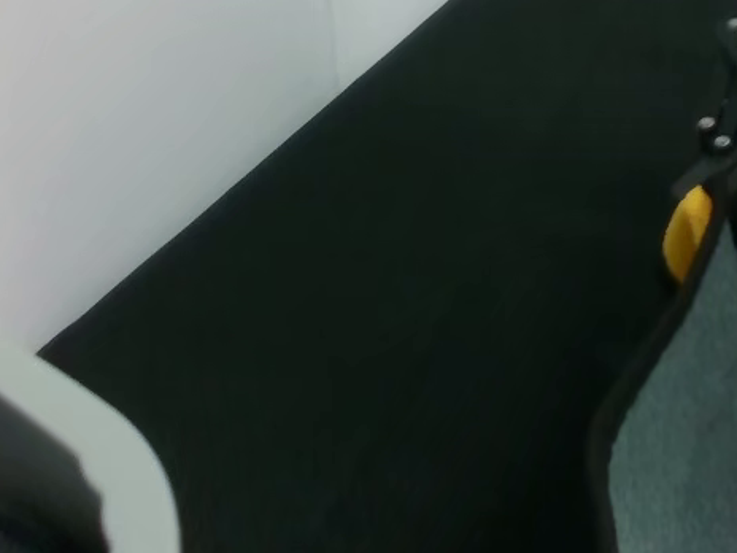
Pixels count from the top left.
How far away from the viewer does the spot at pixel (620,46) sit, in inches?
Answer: ~26.5in
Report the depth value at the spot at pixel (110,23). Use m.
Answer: ~0.457m
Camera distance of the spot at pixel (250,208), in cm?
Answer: ~55.6cm
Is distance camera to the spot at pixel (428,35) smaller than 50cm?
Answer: no
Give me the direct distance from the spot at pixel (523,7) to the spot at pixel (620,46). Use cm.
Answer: ~9.3cm
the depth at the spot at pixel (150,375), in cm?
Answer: ~45.6cm
